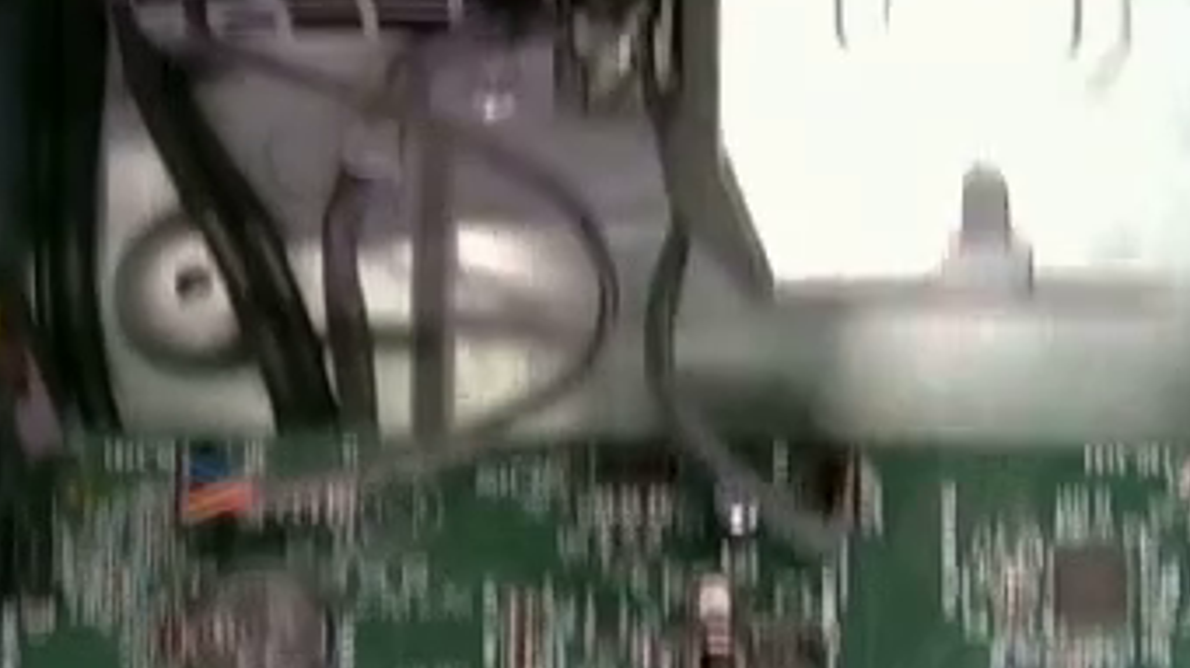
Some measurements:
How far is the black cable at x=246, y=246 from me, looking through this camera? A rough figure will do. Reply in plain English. The black cable at x=246, y=246 appears at a camera distance of 22 centimetres.
